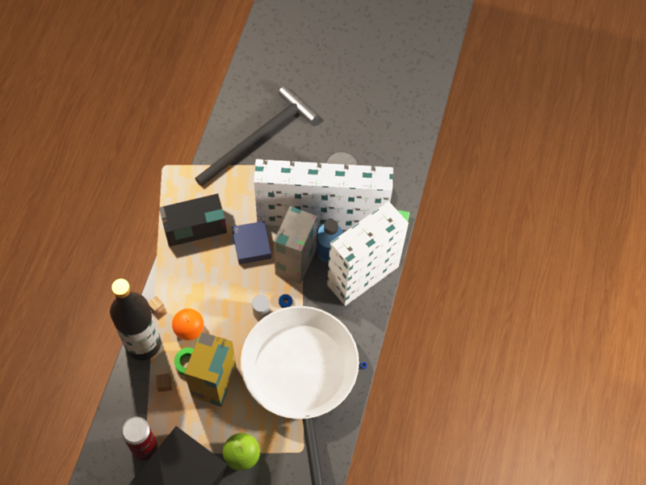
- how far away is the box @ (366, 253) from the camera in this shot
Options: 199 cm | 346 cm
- 199 cm
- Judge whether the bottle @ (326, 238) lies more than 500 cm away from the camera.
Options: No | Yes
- No
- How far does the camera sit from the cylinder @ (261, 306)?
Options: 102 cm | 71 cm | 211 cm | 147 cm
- 211 cm
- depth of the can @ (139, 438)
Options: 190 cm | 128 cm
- 190 cm
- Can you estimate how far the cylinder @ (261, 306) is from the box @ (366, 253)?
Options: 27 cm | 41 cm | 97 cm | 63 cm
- 27 cm
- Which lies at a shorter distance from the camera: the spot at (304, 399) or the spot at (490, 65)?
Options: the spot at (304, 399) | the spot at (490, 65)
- the spot at (304, 399)
